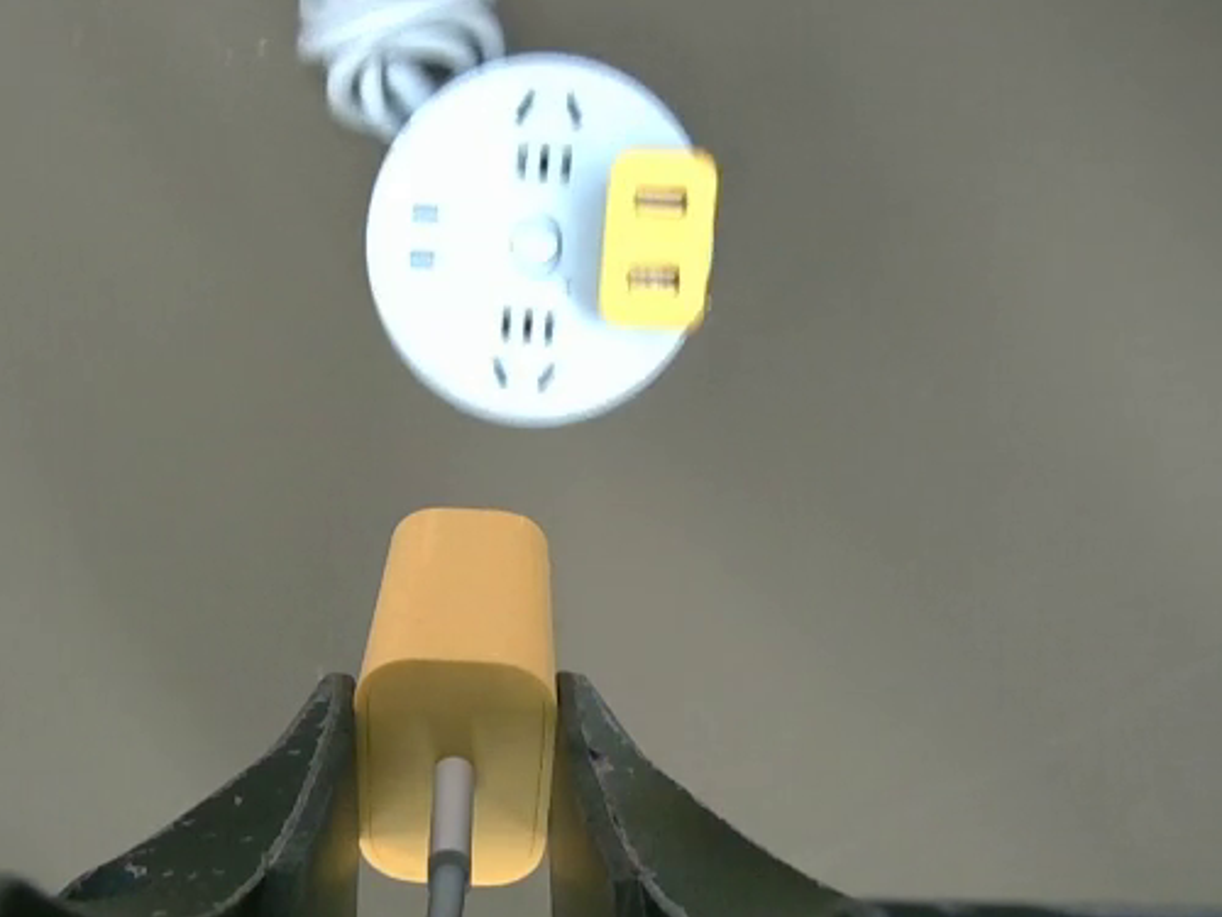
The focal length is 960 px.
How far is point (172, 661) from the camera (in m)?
0.35
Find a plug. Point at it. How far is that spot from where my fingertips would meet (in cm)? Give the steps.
Where the fingertips would meet: at (464, 693), depth ≈ 14.9 cm
Plug: at (661, 223), depth ≈ 22.7 cm
Ahead = object depth - fingertip depth = 22.7 - 14.9 = 7.8 cm
Right of the fingertips ≈ 4.5 cm
Down from the fingertips ≈ -10.1 cm
Straight-line distance = sqrt(ahead^2 + right^2 + down^2) = sqrt(7.8^2 + 4.5^2 + (-10.1)^2) = 13.5 cm
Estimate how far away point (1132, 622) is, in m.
0.29
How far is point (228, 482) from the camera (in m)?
0.33
